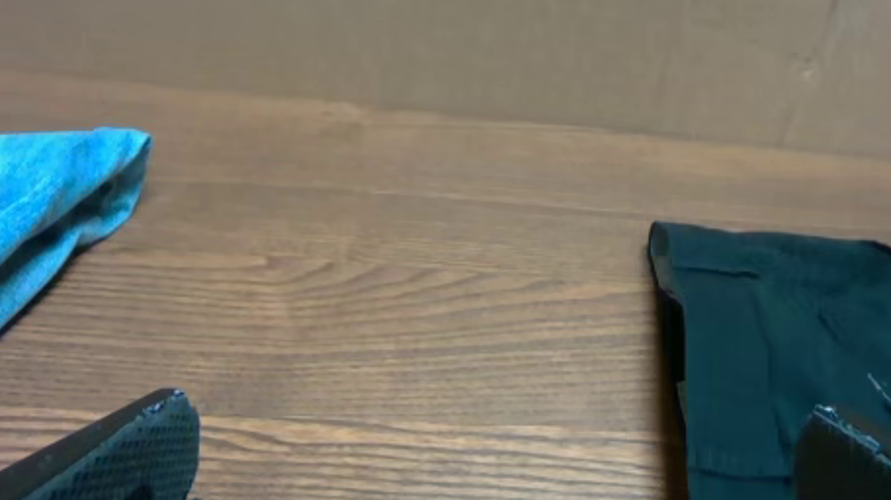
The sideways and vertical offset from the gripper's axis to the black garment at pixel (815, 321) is 18 cm right and 15 cm down.
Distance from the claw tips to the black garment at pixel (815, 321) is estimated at 32 cm.
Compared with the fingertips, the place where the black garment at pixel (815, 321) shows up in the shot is higher.
